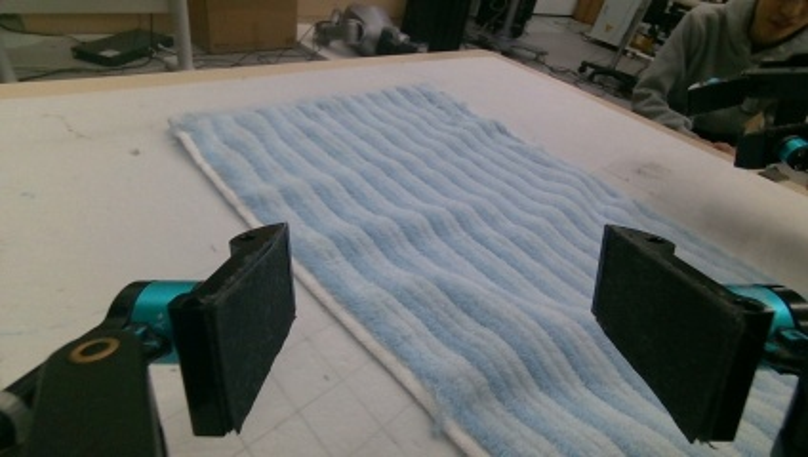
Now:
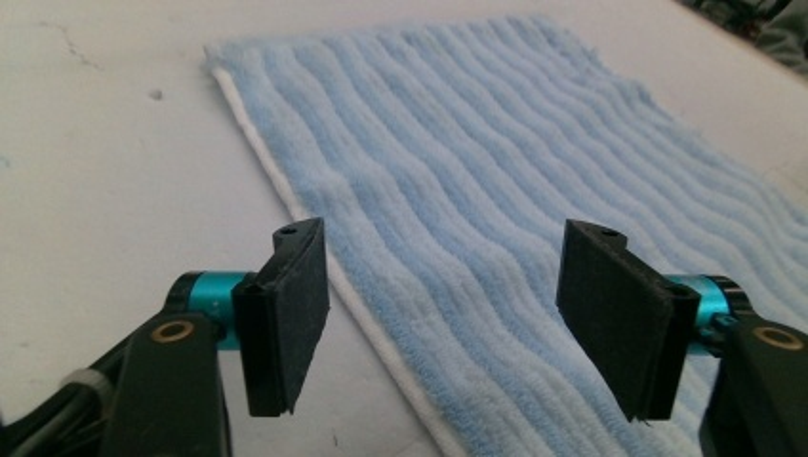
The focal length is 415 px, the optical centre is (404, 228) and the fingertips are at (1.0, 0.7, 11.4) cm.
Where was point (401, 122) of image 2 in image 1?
[315, 155]
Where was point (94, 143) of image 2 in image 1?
[92, 183]
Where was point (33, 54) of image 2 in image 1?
[41, 133]
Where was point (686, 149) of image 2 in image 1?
[531, 158]
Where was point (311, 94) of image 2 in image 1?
[248, 142]
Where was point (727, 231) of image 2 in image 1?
[555, 202]
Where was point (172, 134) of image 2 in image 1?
[149, 173]
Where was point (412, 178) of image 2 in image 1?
[323, 185]
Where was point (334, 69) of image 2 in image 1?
[265, 126]
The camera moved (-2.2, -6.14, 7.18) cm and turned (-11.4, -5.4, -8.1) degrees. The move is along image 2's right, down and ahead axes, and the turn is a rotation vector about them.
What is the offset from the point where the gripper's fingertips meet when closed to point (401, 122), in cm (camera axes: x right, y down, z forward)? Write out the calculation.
In image 1: (315, 155)
Lens distortion: small
With the camera's turn undone = (315, 155) rotated by (11.4, 5.4, 8.1) degrees = (369, 58)
Shift in y = 58 - 122 = -64 px
Pixels from centre = 58 - 228 = -170 px
Depth = (focal length × move down - pixels from centre × move ahead) / shift = (415 × (-6.14) - (-170) × 7.18) / (-64) = (-2548.1 - (-1220.6)) / (-64) = -1327.5 / (-64) = 20.7 cm
Right of the camera = (x - centre x) × depth / focal length = (401 - 404) × 20.7 / 415 = -0.1 cm
Down from the camera = (y - centre y) × depth / focal length = (122 - 228) × 20.7 / 415 = -5.3 cm
From the fingertips = (right, down, depth) - fingertips = (-0.1, -5.3, 20.7) - (1.0, 0.7, 11.4) = (-1.1, -6.0, 9.3) cm
Between the fingers? no
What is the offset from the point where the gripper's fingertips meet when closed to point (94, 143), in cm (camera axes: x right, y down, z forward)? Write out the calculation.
In image 1: (92, 183)
Lens distortion: small
With the camera's turn undone = (92, 183) rotated by (11.4, 5.4, 8.1) degrees = (150, 61)
Shift in y = 61 - 143 = -82 px
Pixels from centre = 61 - 228 = -167 px
Depth = (focal length × move down - pixels from centre × move ahead) / shift = (415 × (-6.14) - (-167) × 7.18) / (-82) = (-2548.1 - (-1199.06)) / (-82) = -1349.04 / (-82) = 16.5 cm
Right of the camera ≈ -12.5 cm
Down from the camera ≈ -3.4 cm
From the fingertips = (right, down, depth) - fingertips = (-12.5, -3.4, 16.5) - (1.0, 0.7, 11.4) = (-13.5, -4.1, 5.1) cm
Between the fingers? no
